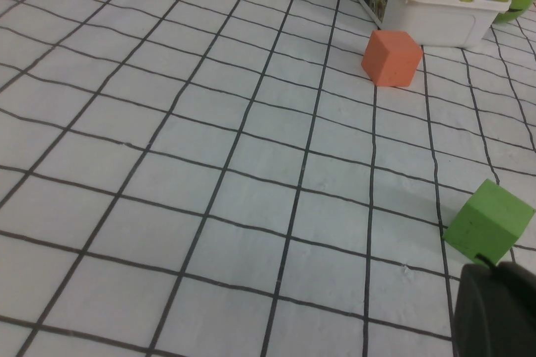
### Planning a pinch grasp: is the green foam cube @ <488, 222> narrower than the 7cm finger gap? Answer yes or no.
yes

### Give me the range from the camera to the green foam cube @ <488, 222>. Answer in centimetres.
around 26.4cm

